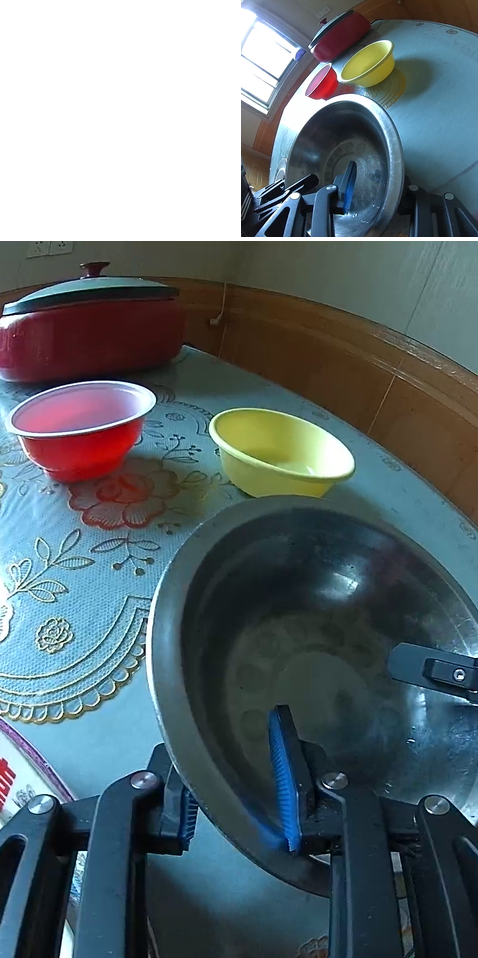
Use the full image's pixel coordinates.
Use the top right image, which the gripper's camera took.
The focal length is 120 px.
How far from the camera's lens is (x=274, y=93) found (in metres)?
1.506

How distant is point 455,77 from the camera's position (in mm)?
122

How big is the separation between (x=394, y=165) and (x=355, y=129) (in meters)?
0.094

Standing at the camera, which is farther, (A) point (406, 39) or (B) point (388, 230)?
(A) point (406, 39)

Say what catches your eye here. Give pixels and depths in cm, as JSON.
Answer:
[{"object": "basin", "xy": [335, 144], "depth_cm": 18.1}]

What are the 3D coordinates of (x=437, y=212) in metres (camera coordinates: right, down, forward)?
(0.053, 0.064, 0.053)

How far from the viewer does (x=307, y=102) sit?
468 millimetres

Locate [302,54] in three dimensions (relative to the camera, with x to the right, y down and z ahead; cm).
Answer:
(-68.6, -77.6, 120.3)

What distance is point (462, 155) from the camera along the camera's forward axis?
8.4 cm

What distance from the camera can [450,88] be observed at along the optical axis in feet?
0.404

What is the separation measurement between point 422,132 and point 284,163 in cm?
31.3

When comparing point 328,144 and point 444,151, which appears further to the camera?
point 328,144

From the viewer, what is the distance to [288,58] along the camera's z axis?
1271mm

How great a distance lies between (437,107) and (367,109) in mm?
88

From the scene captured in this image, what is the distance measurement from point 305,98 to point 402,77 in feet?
1.528

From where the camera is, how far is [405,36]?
0.258m

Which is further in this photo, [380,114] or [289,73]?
[289,73]

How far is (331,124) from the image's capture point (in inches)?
6.69
